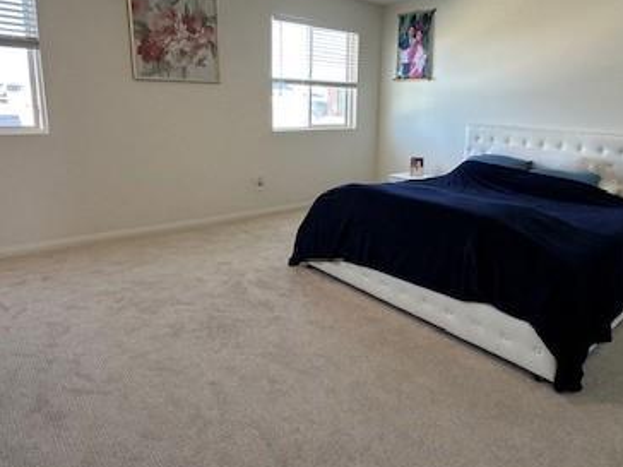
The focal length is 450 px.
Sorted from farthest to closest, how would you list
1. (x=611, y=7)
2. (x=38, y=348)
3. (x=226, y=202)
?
(x=226, y=202) > (x=611, y=7) > (x=38, y=348)

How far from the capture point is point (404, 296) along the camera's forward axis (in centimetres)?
263

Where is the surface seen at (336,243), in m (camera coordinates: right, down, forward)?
(0.19, 0.05, 3.03)

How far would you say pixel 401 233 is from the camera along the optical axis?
2.60m

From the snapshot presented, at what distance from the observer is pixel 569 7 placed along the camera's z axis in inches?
135

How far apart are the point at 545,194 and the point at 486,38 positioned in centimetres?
189

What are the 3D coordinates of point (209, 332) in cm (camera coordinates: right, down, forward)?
(-51, 51, 254)

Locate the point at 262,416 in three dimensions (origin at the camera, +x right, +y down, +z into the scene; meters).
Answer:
(-0.17, 0.71, 1.90)

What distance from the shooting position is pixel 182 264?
350 cm

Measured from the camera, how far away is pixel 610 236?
227 centimetres

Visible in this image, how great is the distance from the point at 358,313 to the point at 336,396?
0.75 meters

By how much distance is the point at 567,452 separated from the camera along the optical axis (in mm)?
1630

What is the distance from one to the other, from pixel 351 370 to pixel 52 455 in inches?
45.4

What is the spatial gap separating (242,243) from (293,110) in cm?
175

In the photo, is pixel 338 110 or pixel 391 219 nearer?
pixel 391 219

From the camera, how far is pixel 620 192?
3.22 m

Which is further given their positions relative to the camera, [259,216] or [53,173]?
[259,216]

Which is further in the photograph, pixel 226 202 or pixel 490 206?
pixel 226 202

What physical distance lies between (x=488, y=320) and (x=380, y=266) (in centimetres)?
74

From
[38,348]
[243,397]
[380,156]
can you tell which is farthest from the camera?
[380,156]

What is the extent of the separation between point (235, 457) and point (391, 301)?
4.38 feet

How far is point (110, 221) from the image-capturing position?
13.3 ft

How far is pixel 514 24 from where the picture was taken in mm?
3864
